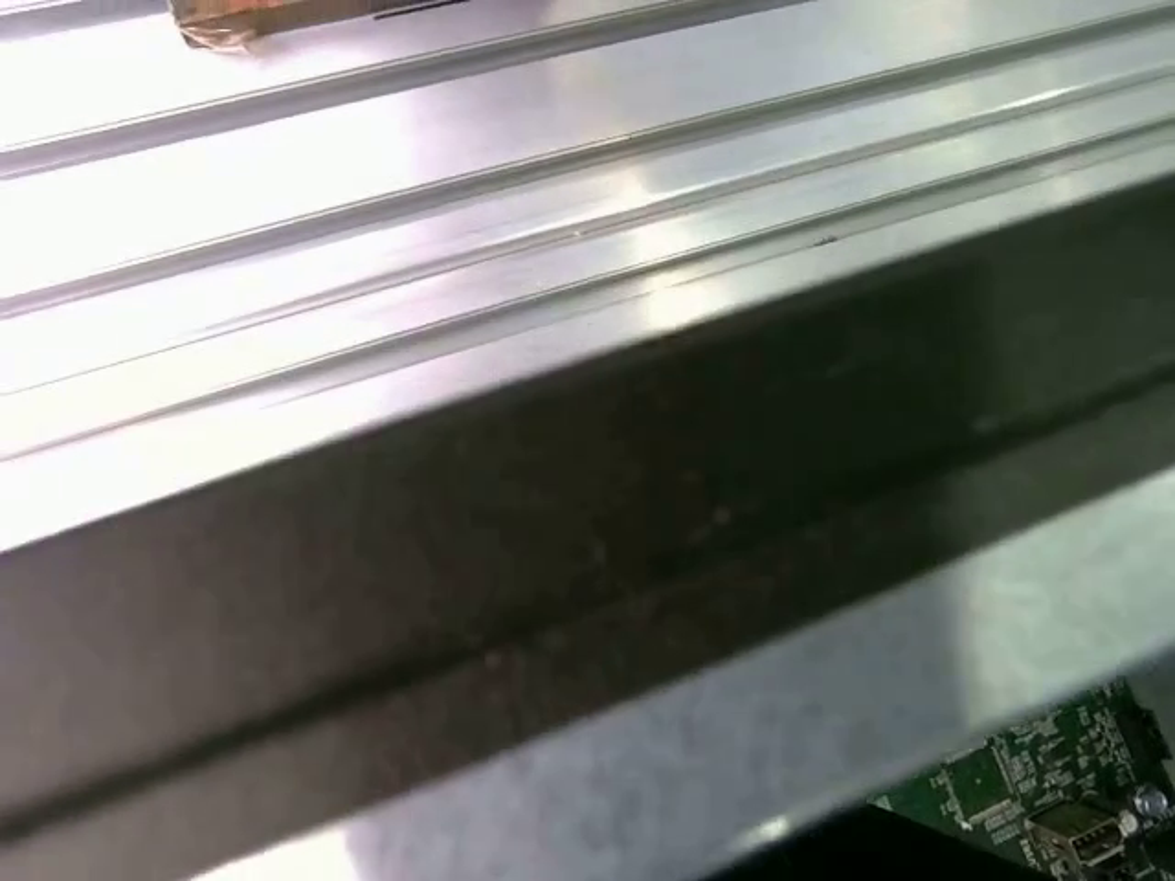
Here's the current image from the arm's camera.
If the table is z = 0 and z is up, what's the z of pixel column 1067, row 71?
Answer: It's 0.0 cm up.
